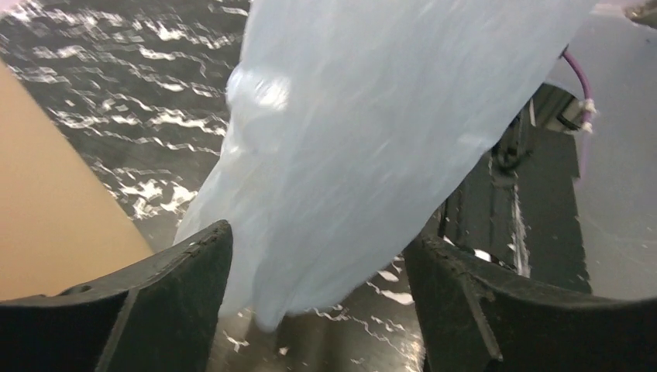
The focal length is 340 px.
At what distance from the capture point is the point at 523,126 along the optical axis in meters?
0.363

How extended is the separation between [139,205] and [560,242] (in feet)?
1.258

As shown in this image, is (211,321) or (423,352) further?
(423,352)

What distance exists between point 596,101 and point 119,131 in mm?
565

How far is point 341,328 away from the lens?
0.250m

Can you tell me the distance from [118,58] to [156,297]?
0.491 metres

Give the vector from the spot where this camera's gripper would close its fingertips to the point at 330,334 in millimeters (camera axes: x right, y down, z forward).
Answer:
(8, 90, 98)

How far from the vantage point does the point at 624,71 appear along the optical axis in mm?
438

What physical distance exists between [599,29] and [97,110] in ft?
2.338

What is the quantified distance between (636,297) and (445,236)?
0.495ft

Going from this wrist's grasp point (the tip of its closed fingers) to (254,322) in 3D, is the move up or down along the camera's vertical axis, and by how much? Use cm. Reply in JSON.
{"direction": "down", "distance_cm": 8.3}

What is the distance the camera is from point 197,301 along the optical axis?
4.30 inches

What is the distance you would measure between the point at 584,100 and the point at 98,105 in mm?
588

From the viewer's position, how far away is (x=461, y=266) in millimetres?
93

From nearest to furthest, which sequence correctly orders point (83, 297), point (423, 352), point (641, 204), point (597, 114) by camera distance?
1. point (83, 297)
2. point (423, 352)
3. point (641, 204)
4. point (597, 114)

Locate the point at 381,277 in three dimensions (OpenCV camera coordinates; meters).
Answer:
(0.048, 0.072, 0.273)

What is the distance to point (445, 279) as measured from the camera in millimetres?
102

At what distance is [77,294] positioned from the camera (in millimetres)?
70

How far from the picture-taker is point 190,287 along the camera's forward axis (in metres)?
0.104

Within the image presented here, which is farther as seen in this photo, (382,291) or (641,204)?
(641,204)

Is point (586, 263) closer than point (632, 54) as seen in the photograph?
Yes

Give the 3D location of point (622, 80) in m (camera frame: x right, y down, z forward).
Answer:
(0.387, -0.140, 0.427)

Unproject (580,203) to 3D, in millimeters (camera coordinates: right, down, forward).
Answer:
(247, 13, 316)

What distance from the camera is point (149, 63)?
45.1 centimetres

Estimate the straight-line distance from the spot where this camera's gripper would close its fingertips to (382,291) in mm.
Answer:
142

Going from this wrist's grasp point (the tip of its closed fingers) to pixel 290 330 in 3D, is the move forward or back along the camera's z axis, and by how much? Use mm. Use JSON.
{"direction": "forward", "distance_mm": 99}

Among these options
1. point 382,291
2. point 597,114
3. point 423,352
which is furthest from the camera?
point 597,114
